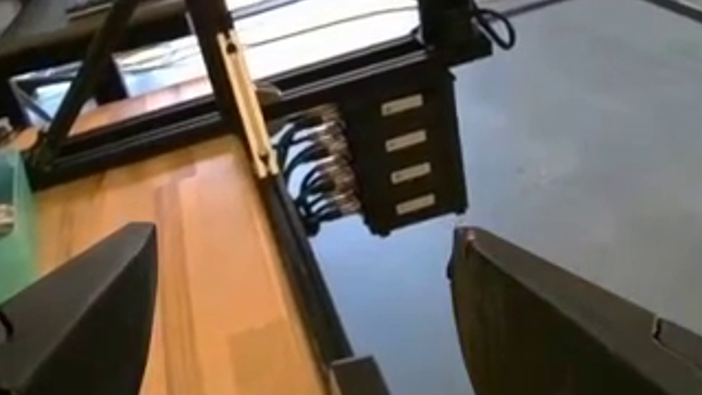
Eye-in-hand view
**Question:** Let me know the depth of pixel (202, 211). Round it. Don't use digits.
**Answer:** sixty-four centimetres

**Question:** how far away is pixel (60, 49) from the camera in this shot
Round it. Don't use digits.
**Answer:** ninety-six centimetres

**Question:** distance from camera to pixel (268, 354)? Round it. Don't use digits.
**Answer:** forty-nine centimetres

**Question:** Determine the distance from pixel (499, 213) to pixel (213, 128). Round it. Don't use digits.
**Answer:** one hundred thirty-one centimetres

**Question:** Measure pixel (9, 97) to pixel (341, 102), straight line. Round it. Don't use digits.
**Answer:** fifty-three centimetres

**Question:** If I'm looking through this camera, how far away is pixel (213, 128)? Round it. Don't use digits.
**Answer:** seventy-five centimetres

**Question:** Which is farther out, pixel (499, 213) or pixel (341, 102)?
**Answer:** pixel (499, 213)

